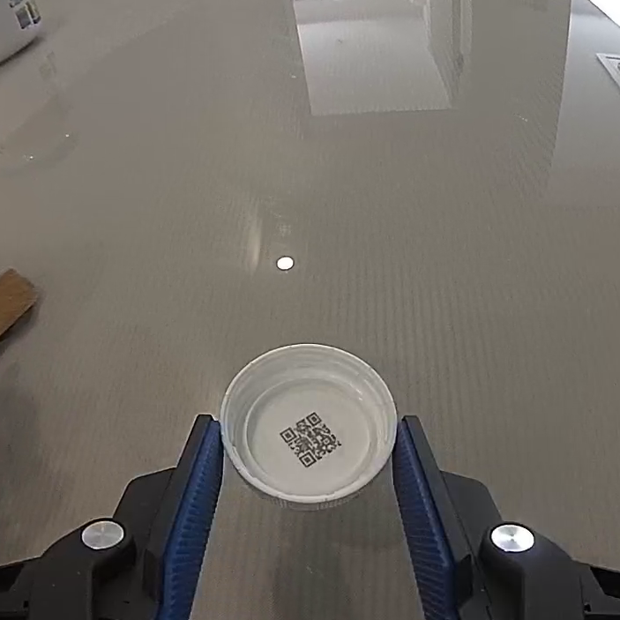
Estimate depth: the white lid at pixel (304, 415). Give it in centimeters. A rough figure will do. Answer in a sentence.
The range from the camera to the white lid at pixel (304, 415) is 12 cm.
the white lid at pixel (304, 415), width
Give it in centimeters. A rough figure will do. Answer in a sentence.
A gripper closing on the white lid at pixel (304, 415) needs an opening of about 4 cm.
